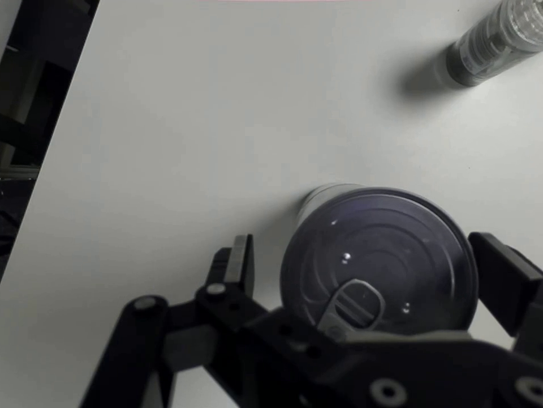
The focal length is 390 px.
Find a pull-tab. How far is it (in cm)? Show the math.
Location: (356, 305)
Opposite edges: (331, 298), (374, 326)
Apparent span = sqrt((374 - 331)^2 + (326 - 298)^2) = 51 px
Real span: about 2.0 cm
Distance from the camera = focal length * real span / apparent span = 390 * 2.0 / 51 = 15.3 cm
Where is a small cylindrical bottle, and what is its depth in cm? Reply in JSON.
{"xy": [528, 26], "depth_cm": 22.4}
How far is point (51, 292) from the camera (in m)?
0.377
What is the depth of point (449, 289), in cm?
14.5
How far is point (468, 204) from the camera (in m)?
0.348
